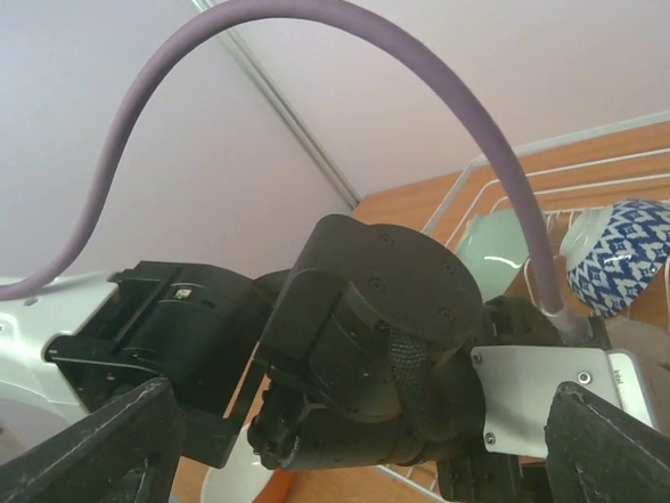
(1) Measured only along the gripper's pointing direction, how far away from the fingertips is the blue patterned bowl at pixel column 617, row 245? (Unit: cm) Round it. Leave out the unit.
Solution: 25
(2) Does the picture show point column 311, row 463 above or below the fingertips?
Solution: below
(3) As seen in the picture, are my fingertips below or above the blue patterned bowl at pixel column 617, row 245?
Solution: below
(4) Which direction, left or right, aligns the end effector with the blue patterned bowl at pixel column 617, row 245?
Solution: right
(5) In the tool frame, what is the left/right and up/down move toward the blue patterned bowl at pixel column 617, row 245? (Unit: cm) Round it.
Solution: right by 20, then down by 8
